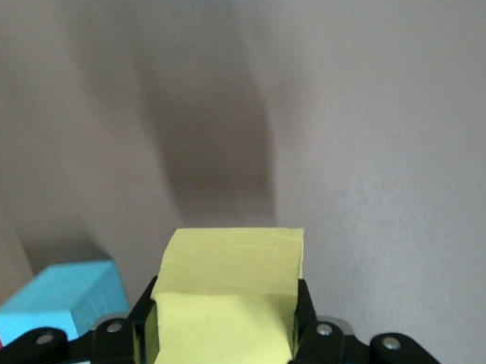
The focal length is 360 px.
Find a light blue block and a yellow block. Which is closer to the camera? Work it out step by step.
Light blue block: pixel (68, 296), depth ≈ 24.7 cm
Yellow block: pixel (225, 291), depth ≈ 13.6 cm
Compare the depths: 13.6 < 24.7
Closer: yellow block
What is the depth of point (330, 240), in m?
0.259
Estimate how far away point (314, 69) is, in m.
0.227
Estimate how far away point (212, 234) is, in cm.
17.2
